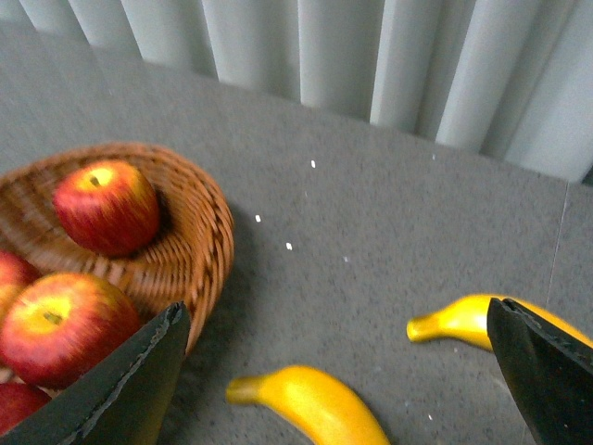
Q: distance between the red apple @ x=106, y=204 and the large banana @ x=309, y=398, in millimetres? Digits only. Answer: 197
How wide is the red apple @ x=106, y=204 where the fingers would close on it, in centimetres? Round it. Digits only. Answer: 7
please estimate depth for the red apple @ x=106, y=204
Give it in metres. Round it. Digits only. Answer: 0.27
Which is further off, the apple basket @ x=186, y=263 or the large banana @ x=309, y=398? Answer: apple basket
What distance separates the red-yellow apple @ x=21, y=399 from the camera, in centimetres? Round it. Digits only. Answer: 19
